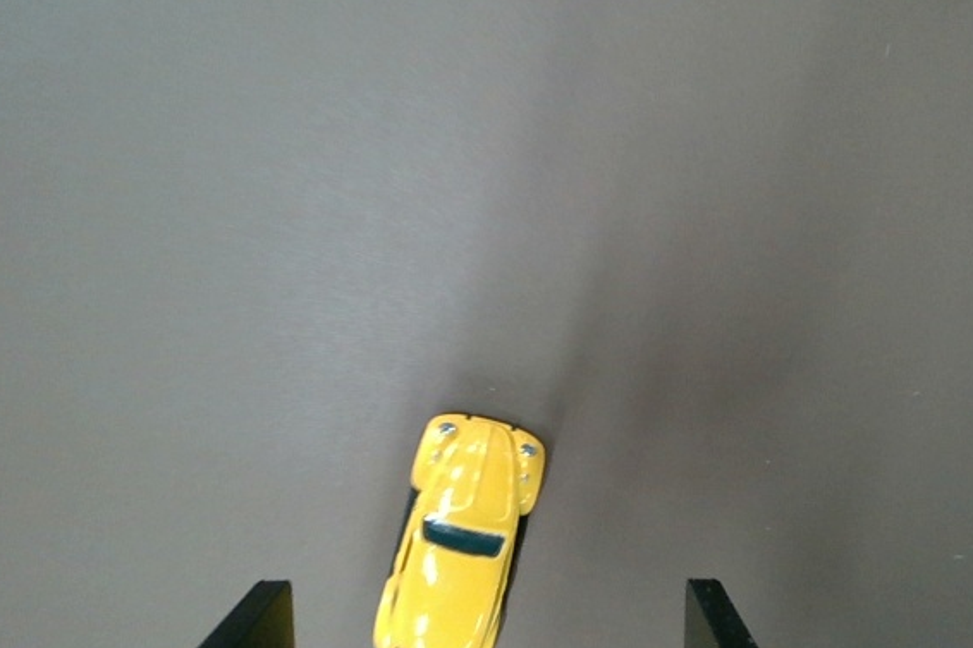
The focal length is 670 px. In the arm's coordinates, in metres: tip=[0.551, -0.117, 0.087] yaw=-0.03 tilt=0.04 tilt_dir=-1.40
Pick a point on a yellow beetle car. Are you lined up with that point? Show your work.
Yellow beetle car: pixel (477, 478)
Where the gripper would land: (502, 489)
Offset right in the image ≈ -0.009 m
Offset up in the image ≈ 0.004 m
Image right, in the arm's axes = (cos(yaw), sin(yaw)) = (cos(-0.03), sin(-0.03)) = (1.000, -0.030)
Image up, in the arm's axes = (-sin(yaw), cos(yaw)) = (0.030, 1.000)
Move = offset right * image right + offset up * image up = -0.009 * (1.000, -0.030) + 0.004 * (0.030, 1.000) = (-0.009, 0.004) m
Target = tip + move = (0.551, -0.117) + (-0.009, 0.004) = (0.542, -0.113) m
Length of the move = sqrt((-0.009)^2 + 0.004^2) = 0.010 m
Lined up (within 0.02 m)? 0.010 < 0.02, so yes
